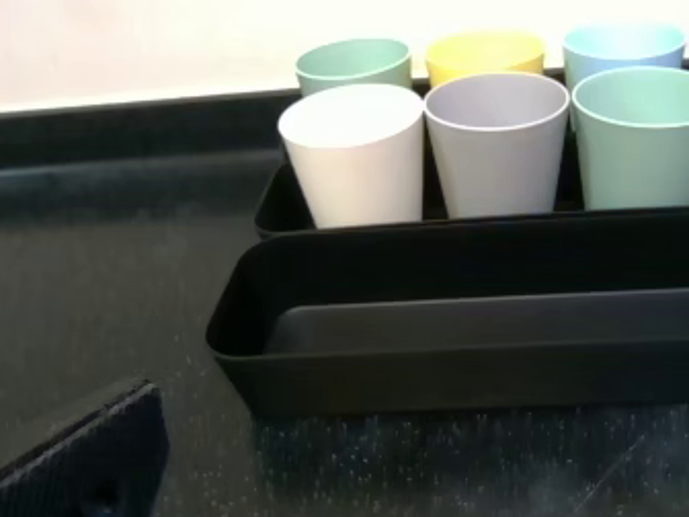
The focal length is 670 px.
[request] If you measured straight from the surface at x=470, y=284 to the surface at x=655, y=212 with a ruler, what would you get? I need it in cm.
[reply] 9.9 centimetres
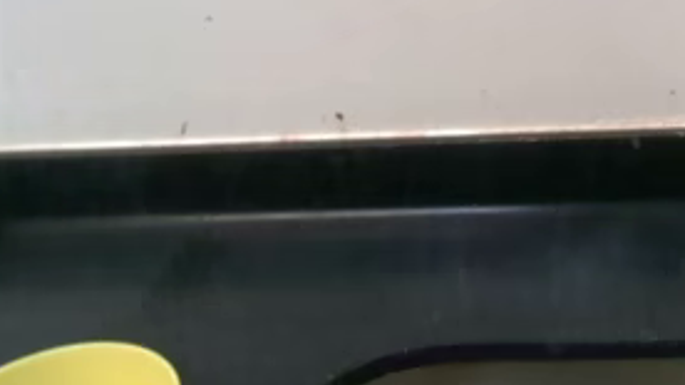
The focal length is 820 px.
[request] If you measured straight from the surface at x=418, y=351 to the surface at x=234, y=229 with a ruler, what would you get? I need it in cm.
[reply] 17.5 centimetres
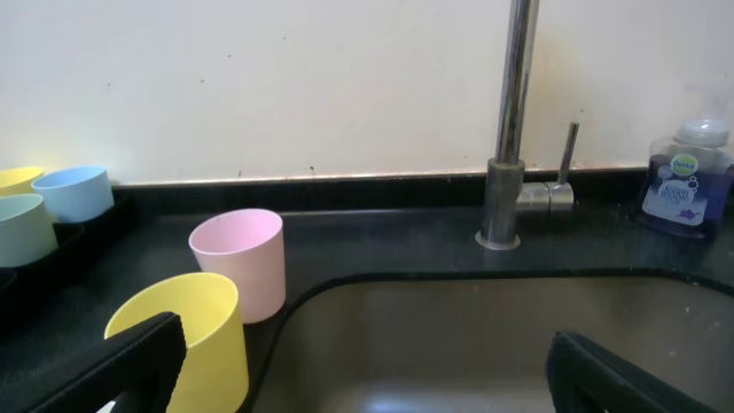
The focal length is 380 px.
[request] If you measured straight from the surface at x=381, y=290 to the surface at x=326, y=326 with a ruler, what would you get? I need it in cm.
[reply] 6.5 centimetres
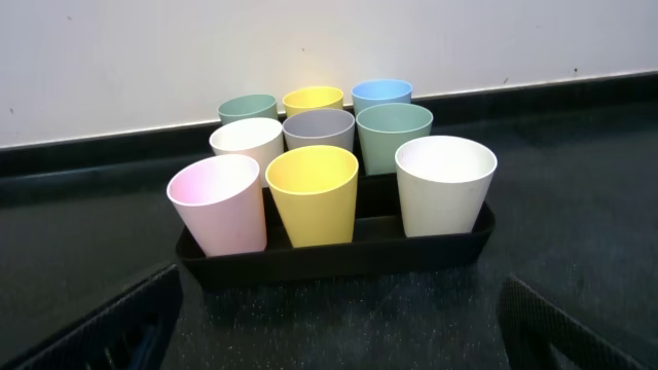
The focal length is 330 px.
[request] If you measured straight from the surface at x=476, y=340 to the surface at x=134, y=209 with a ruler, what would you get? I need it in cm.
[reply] 38.9 centimetres
